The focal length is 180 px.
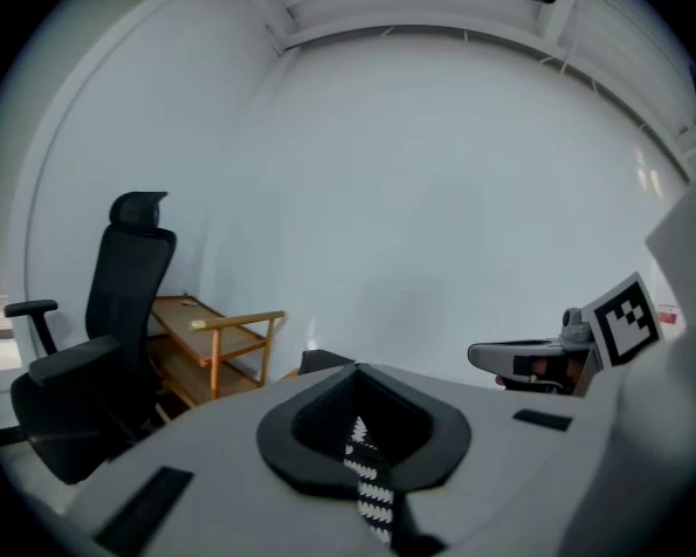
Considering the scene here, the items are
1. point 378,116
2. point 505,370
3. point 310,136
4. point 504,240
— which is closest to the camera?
point 505,370

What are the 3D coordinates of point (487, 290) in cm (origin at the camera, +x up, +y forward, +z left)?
(-4.5, 51.8, -48.3)

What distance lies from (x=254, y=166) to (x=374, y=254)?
809mm

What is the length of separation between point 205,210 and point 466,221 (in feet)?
4.176

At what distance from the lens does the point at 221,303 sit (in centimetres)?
84.0

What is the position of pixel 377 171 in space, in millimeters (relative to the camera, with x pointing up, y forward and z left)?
(422, 624, -113)

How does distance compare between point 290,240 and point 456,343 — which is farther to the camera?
point 290,240

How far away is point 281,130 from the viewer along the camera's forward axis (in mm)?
756

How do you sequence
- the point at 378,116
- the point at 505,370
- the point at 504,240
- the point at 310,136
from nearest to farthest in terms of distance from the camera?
the point at 505,370 → the point at 504,240 → the point at 378,116 → the point at 310,136

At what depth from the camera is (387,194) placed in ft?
2.016

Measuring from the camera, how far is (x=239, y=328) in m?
0.673

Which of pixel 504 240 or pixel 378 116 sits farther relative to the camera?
pixel 378 116

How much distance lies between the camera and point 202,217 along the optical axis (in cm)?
80.5

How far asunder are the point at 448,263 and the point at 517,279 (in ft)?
0.899

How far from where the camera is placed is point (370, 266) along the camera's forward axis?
2.086 feet

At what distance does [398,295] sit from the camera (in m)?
0.607

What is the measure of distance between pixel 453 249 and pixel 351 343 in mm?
505

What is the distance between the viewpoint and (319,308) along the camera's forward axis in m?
0.690

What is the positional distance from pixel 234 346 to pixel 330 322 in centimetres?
35.5

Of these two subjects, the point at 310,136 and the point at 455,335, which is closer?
the point at 455,335

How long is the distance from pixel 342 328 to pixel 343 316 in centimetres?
4.6

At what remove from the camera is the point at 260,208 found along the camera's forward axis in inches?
30.44

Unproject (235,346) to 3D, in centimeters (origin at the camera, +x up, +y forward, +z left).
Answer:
(-23.1, 51.9, 37.7)
